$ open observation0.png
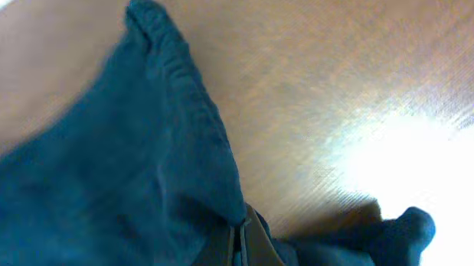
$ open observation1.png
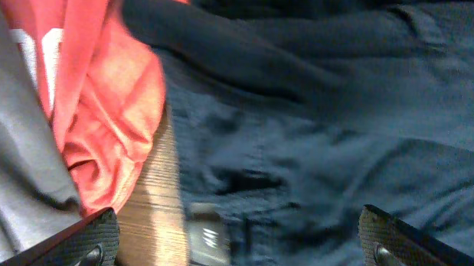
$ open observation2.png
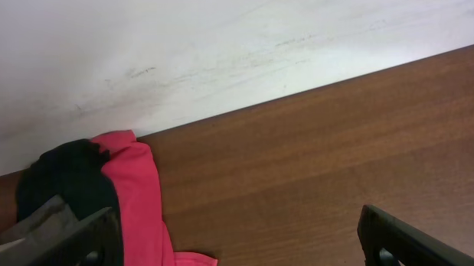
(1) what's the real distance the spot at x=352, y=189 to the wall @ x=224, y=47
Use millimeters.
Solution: 282
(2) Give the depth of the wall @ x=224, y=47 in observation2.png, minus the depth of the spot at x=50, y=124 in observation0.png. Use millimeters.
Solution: 66
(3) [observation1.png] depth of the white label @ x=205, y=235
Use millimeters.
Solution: 190
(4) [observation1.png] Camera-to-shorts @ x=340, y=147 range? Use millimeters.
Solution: 171
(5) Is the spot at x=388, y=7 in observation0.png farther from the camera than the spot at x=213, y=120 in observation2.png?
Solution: no
